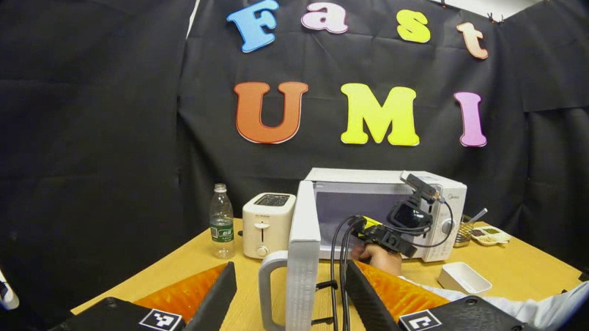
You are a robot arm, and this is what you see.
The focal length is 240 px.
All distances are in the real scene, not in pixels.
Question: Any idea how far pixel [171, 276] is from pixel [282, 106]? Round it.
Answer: 0.78 metres.

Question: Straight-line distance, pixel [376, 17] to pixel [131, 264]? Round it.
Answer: 1.59 metres.

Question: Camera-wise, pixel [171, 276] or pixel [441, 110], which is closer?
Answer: Pixel [171, 276].

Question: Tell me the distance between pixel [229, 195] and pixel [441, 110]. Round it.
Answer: 0.99 metres.

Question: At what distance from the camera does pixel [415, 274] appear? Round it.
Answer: 0.44 metres.

